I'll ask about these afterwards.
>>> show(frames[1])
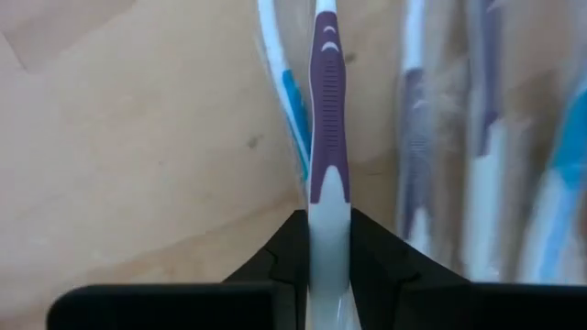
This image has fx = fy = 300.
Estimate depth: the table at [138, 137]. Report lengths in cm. 12 centimetres.
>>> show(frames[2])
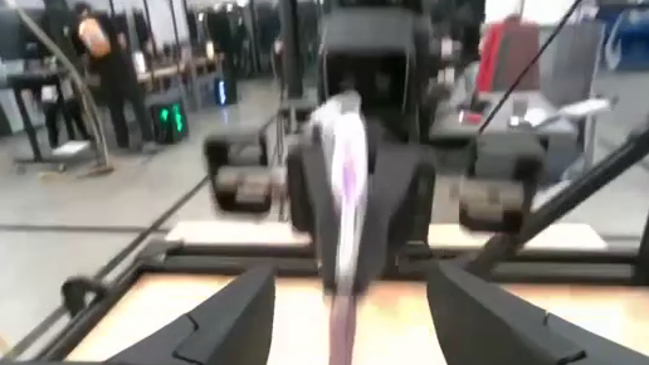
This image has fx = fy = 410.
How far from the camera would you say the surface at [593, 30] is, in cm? 192 centimetres.
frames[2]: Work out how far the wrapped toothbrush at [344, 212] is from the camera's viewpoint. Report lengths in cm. 16 centimetres.
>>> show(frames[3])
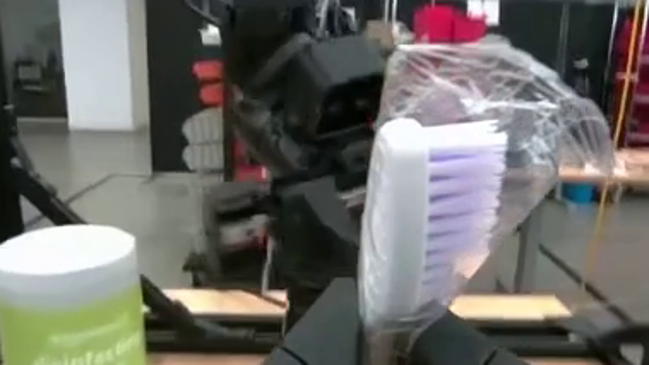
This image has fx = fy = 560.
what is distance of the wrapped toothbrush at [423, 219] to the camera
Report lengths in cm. 8 centimetres.
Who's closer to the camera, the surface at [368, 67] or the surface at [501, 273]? The surface at [368, 67].
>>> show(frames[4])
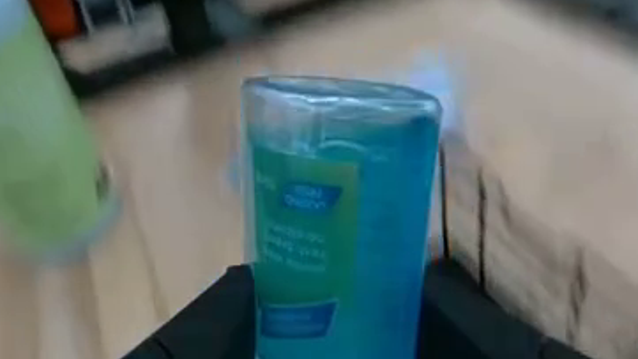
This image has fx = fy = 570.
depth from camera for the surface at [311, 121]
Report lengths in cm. 9 centimetres.
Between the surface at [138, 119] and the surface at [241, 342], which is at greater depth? The surface at [138, 119].
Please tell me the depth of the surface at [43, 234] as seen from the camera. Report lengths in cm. 45 centimetres.
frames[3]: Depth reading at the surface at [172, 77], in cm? 406 centimetres.
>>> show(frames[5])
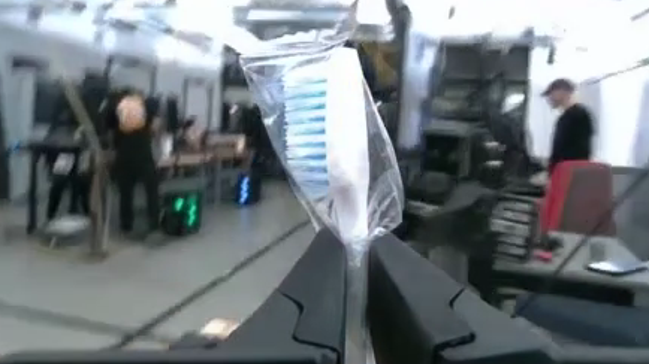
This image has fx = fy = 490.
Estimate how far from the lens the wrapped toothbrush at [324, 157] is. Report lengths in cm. 11 centimetres.
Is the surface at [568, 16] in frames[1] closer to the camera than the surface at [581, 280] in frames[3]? Yes.
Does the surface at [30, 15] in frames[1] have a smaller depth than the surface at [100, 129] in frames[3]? Yes.
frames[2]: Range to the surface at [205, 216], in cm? 282 centimetres.
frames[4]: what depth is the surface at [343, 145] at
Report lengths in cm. 9 centimetres.
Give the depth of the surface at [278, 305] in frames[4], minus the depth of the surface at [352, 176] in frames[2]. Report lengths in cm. -7 centimetres.
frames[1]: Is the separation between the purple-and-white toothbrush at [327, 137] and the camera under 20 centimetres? Yes.
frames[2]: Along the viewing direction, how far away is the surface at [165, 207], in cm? 298 centimetres.
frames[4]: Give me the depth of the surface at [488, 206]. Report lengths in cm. 45 centimetres.
